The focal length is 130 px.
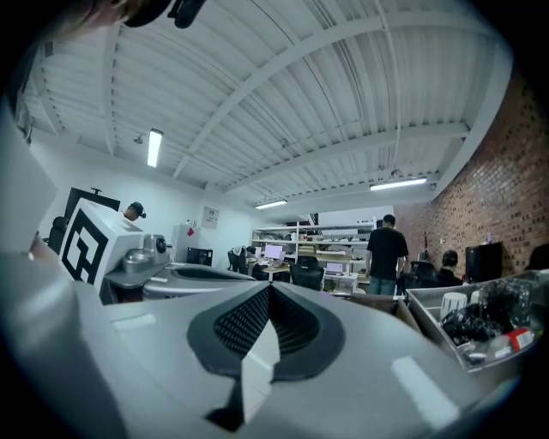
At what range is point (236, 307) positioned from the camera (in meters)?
0.07

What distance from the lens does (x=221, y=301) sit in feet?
0.24
